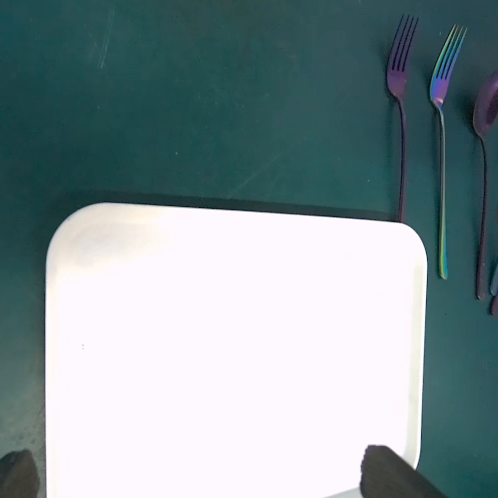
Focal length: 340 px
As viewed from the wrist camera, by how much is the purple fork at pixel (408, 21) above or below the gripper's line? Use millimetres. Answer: up 128
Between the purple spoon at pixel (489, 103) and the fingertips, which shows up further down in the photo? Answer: the fingertips
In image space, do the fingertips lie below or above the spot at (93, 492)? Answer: above
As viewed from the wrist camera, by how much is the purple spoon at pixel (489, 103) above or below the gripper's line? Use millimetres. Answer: up 67
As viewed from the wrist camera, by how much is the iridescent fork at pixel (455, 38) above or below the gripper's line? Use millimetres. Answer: up 117
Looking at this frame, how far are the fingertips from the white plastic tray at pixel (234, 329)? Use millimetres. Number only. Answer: 154
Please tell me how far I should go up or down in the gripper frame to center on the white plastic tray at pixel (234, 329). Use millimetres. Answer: down 67
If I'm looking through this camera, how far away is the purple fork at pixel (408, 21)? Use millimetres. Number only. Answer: 294
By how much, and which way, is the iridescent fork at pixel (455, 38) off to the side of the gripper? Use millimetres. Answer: right 235
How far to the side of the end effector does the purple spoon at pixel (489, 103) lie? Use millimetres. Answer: right 275
